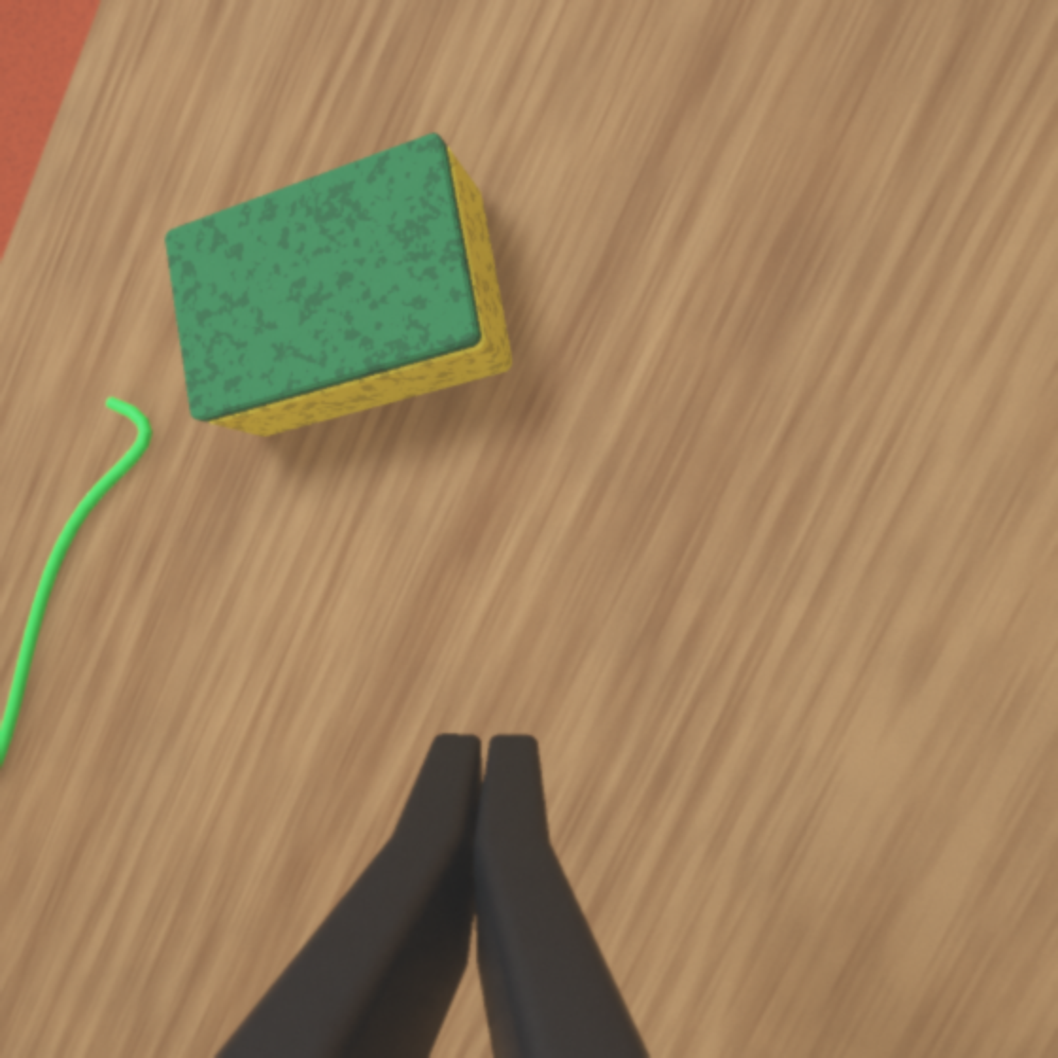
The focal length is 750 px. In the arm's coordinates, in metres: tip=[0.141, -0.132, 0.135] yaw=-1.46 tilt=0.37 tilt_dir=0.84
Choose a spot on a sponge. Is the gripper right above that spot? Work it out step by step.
Sponge: pixel (339, 293)
Where the gripper would land: (607, 682)
Gap right in the image ≈ -0.077 m
Gap up in the image ≈ 0.120 m
Image right, in the arm's axes = (cos(yaw), sin(yaw)) = (cos(-1.46), sin(-1.46)) = (0.111, -0.994)
Image up, in the arm's axes = (-sin(yaw), cos(yaw)) = (0.994, 0.111)
Move = gap right · image right + gap up · image up = -0.077 · (0.111, -0.994) + 0.120 · (0.994, 0.111) = (0.111, 0.090) m
Goal = tip + move = (0.141, -0.132) + (0.111, 0.090) = (0.252, -0.042) m
Distance to move = √(0.111² + 0.090²) = 0.143 m
Lined up (within 0.02 m)? 0.143 ≥ 0.02, so no
